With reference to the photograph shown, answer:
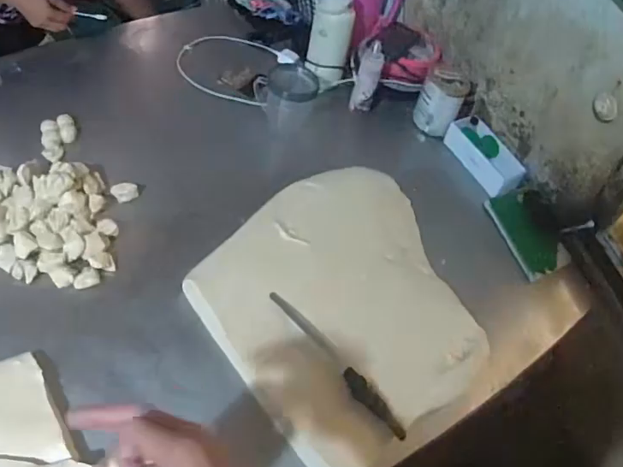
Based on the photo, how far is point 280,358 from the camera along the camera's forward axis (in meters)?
0.760

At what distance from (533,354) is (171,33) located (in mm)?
1105

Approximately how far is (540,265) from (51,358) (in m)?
0.957

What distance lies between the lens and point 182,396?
708mm

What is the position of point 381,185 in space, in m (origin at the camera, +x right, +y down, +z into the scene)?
(0.141, -0.093, 1.038)

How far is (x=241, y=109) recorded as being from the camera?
103.0 cm

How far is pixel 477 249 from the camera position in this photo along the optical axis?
3.287 ft

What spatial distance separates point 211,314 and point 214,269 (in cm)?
8.2

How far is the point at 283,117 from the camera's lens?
1033 millimetres

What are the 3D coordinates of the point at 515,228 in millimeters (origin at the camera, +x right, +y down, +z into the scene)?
(458, -14, 1098)

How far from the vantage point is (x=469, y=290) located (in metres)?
0.928

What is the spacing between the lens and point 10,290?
0.733 m

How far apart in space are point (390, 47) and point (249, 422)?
33.44 inches

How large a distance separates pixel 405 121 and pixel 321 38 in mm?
261

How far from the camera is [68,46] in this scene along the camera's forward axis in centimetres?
114.0

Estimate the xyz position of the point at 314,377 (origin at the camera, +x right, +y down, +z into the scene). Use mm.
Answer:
(11, 203, 748)

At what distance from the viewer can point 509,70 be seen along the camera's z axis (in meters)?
1.136
